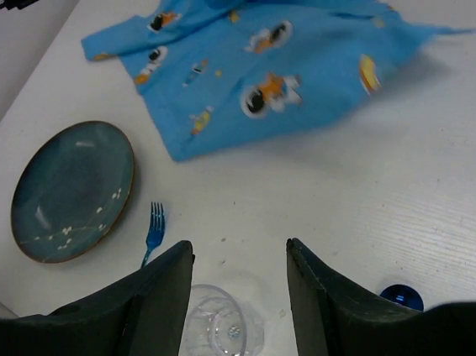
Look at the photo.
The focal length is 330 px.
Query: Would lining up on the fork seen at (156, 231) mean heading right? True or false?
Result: false
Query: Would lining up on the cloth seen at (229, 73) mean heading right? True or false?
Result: false
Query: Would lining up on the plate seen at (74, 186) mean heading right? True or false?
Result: false
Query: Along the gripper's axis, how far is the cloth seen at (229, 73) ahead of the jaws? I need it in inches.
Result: Roughly 14.5 in.
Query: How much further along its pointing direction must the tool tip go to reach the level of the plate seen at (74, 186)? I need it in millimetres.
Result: Approx. 252 mm.
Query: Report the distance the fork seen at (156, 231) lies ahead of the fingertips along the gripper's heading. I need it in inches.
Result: About 6.5 in, forward only.
